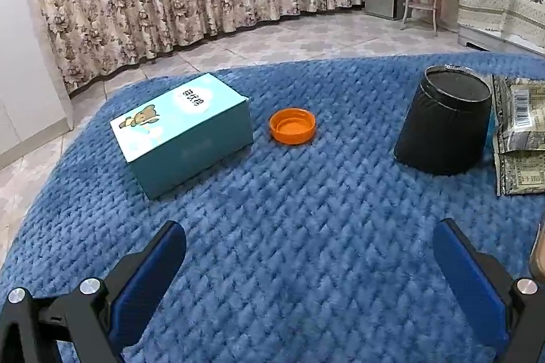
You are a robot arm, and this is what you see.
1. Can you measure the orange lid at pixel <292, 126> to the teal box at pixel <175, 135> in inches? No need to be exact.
about 4 inches
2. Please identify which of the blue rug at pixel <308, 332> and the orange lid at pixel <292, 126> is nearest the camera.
the blue rug
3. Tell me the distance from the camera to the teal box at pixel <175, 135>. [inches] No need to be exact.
about 8 inches
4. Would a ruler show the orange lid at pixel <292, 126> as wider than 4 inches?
no
